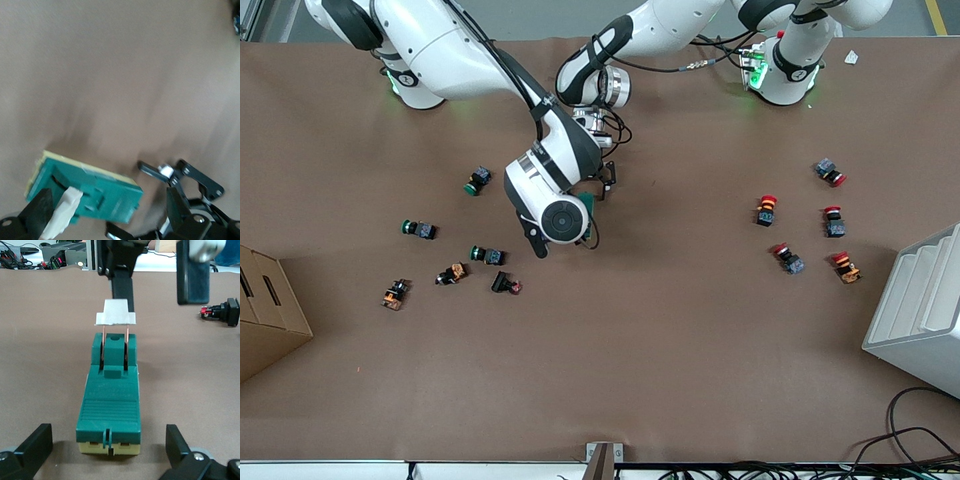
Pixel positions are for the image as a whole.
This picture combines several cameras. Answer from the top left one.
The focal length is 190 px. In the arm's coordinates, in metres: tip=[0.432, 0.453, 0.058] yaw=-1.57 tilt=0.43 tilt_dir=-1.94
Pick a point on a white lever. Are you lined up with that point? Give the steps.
White lever: at (61, 215)
Where the gripper would land: (90, 160)
Offset right in the image ≈ -0.041 m
Offset up in the image ≈ -0.002 m
Image right, in the arm's axes = (cos(yaw), sin(yaw)) = (cos(-1.57), sin(-1.57)) = (0.001, -1.000)
Image up, in the arm's axes = (-sin(yaw), cos(yaw)) = (1.000, 0.001)
Move = offset right * image right + offset up * image up = -0.041 * (0.001, -1.000) + (-0.002) * (1.000, 0.001) = (-0.002, 0.041) m
New position = tip + move = (0.432, 0.453) + (-0.002, 0.041) = (0.430, 0.494) m
Length of the move = sqrt((-0.002)^2 + 0.041^2) = 0.041 m
Lined up (within 0.02 m)? 0.041 >= 0.02, so no
